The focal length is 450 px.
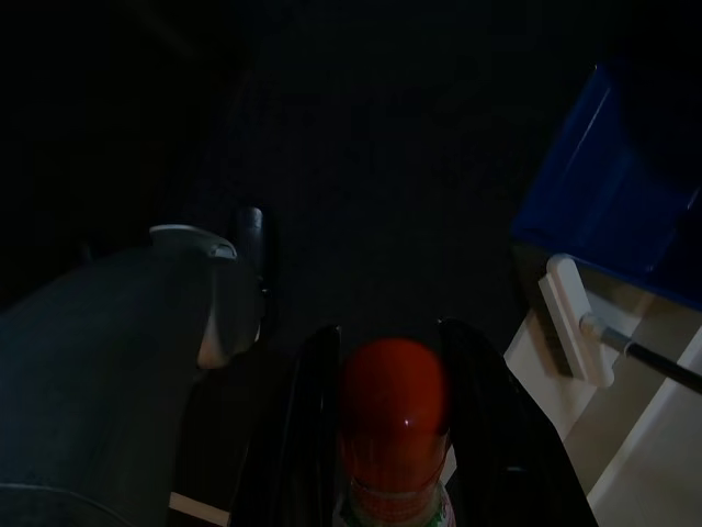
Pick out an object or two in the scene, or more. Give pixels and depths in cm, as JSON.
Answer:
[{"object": "red cap", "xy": [391, 400], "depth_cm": 8.1}, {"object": "blue bucket", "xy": [631, 187], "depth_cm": 55.1}]

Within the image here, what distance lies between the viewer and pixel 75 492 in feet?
0.324

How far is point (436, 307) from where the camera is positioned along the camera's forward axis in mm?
616

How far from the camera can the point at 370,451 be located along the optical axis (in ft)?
0.277

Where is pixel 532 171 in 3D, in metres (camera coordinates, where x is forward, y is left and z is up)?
(0.585, -0.240, 0.114)

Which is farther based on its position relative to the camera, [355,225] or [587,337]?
[355,225]

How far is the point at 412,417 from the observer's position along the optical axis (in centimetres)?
8.0

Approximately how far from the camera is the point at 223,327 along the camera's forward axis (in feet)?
0.832

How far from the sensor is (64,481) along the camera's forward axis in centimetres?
9.9

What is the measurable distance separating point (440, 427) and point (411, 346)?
0.054 feet

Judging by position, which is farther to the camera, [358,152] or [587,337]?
[358,152]

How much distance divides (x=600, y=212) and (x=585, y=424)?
10.22 inches

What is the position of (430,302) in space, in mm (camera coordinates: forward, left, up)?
(617, -110, -62)

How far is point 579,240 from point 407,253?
8.66 inches

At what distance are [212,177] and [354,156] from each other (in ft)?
0.650

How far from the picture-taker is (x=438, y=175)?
60.4cm

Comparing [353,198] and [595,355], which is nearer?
[595,355]

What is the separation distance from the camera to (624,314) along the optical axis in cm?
52.7
